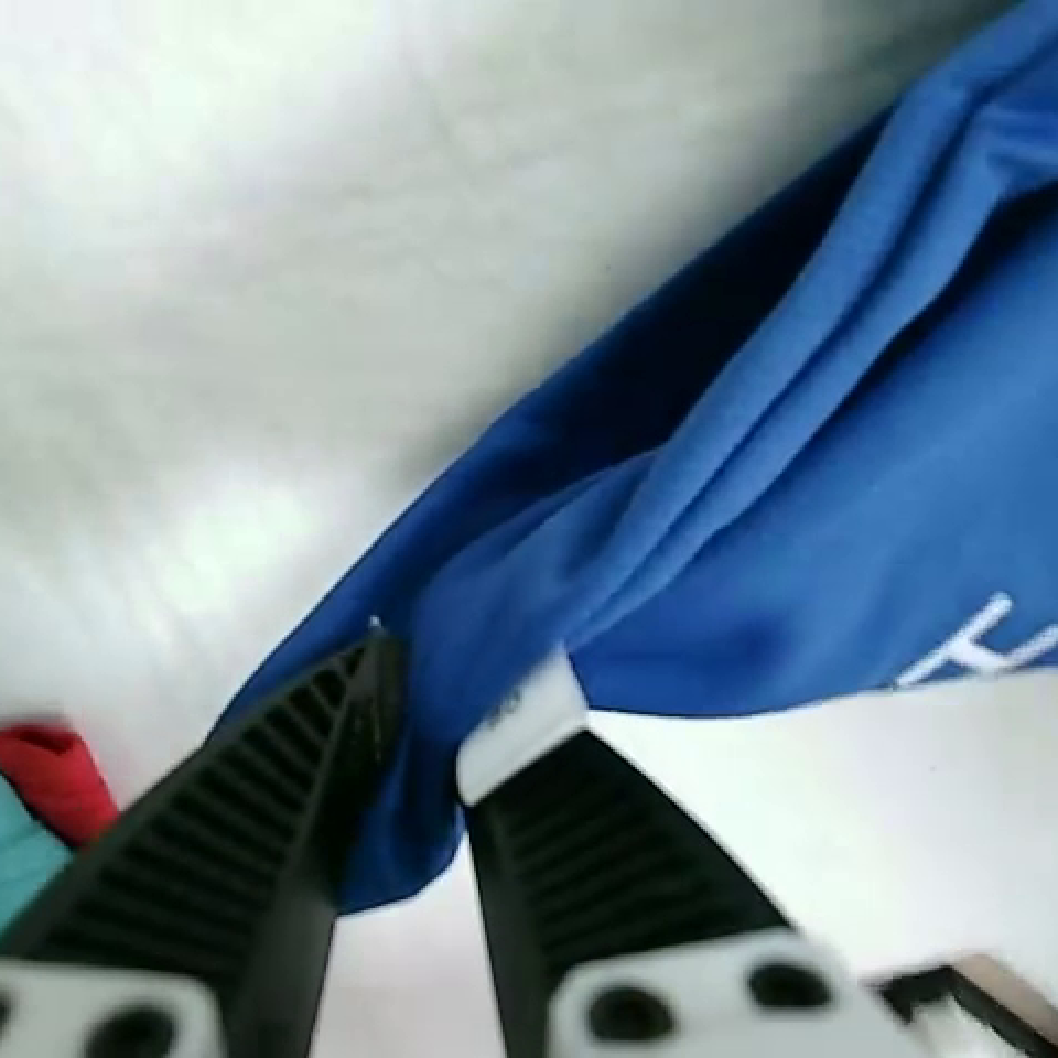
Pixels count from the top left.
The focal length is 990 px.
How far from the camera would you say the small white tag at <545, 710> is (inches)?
4.2in
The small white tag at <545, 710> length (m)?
0.018m
